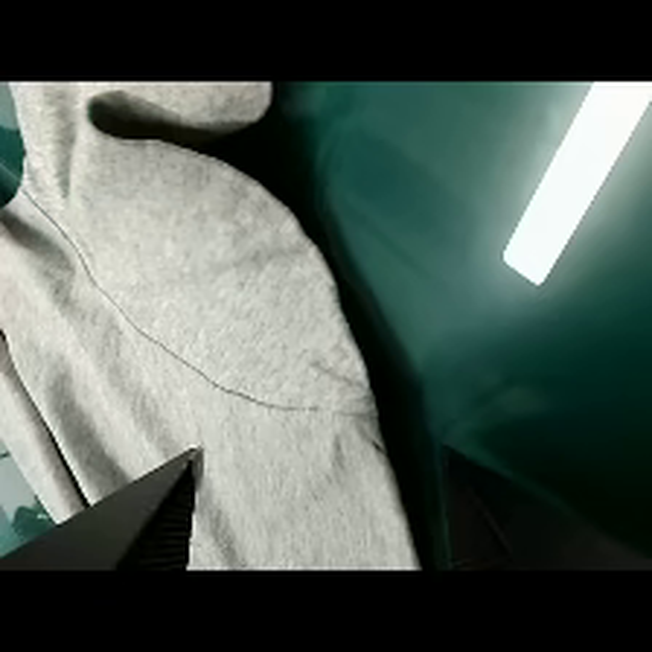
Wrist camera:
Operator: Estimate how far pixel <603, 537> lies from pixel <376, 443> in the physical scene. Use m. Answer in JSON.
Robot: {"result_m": 0.071}
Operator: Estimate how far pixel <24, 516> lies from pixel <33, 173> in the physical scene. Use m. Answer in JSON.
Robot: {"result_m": 0.287}
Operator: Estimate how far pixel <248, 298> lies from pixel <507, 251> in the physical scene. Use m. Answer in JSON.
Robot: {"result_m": 0.085}
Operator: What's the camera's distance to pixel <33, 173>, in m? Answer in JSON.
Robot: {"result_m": 0.299}
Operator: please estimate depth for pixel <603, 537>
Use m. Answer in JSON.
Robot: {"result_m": 0.113}
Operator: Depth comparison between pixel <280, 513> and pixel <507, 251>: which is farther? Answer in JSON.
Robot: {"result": "pixel <280, 513>"}
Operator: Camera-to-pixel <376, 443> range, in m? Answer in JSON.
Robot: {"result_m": 0.177}
